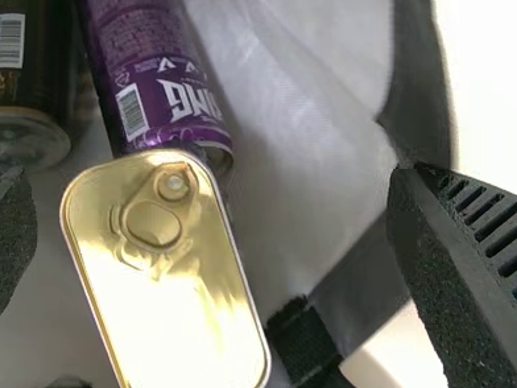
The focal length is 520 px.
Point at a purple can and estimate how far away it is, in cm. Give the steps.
Position in the image: (136, 44)
Edges: (93, 73), (195, 47)
Size in pixels = sqrt((195 - 93)^2 + (73 - 47)^2) = 105 px
Physical size ≈ 5.3 cm
Distance = focal length * physical size / size in pixels = 520 * 5.3 / 105 = 26.2 cm
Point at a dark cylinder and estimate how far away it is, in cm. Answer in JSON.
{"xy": [4, 49], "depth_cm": 25.9}
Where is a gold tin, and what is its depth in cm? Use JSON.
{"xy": [176, 308], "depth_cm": 18.6}
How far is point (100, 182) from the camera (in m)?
0.182
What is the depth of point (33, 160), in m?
0.277
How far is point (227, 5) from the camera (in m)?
0.320
